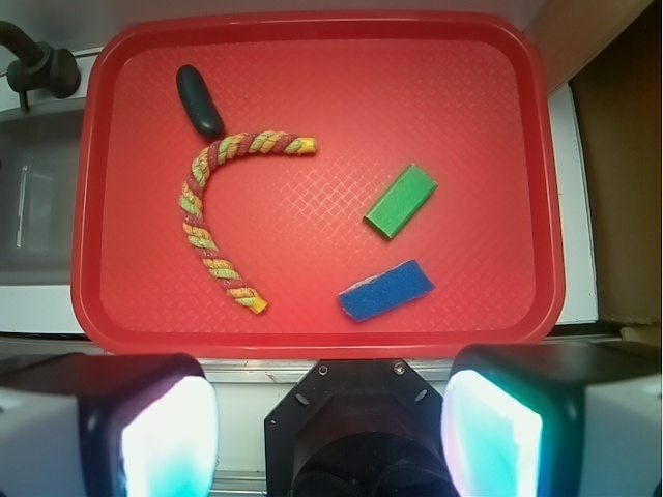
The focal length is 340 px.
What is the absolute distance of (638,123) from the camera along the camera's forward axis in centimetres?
23.9

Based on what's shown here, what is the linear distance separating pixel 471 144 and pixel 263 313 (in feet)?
0.77

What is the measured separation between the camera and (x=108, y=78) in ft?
1.00

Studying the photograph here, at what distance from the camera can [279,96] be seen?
0.30m

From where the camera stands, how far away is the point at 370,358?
27.4cm

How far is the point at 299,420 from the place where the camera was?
10.07 inches

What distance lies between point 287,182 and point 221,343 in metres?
0.15

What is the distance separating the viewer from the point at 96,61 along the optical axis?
30.3 centimetres

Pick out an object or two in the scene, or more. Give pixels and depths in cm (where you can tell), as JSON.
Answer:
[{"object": "yellow-and-maroon twisted rope", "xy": [193, 204]}, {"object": "red plastic tray", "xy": [321, 343], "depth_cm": 27.8}, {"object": "glossy dark green plastic pickle", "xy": [200, 99], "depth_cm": 29.3}]

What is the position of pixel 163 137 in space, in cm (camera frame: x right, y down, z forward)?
(-13.8, -10.6, 30.4)

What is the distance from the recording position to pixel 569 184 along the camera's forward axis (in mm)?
297

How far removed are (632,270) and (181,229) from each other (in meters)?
0.38

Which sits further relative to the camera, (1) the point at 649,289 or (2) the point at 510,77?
(2) the point at 510,77

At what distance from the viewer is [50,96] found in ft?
1.04

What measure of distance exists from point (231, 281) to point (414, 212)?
164 mm

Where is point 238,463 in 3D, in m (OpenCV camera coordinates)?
(-0.065, 0.178, 0.281)

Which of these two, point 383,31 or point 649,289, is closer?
point 649,289
